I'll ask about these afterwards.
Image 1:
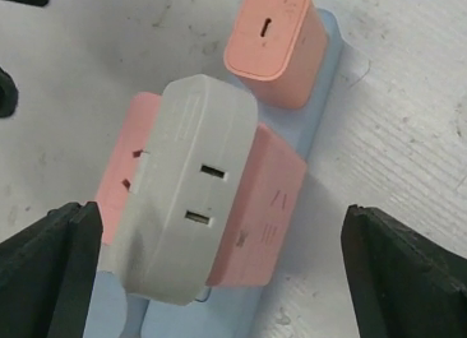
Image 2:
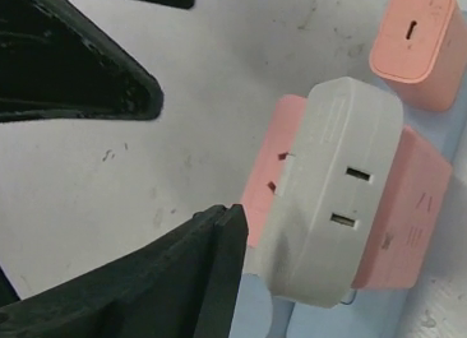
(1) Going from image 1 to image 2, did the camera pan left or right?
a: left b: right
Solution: a
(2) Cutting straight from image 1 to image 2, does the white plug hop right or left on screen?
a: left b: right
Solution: b
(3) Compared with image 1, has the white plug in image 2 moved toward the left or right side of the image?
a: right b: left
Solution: a
